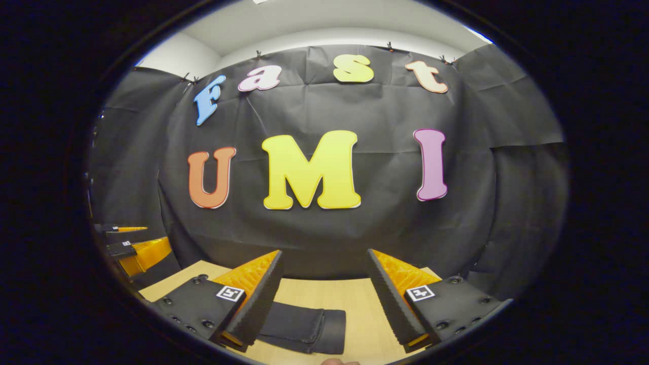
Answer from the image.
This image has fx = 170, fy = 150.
In this image, the depth of pixel <309, 129> is roughly 60.1 cm.
Pixel <210, 177> sits 64.2 cm from the camera.
The estimated depth of pixel <366, 78> from the camera is 58.9 cm.
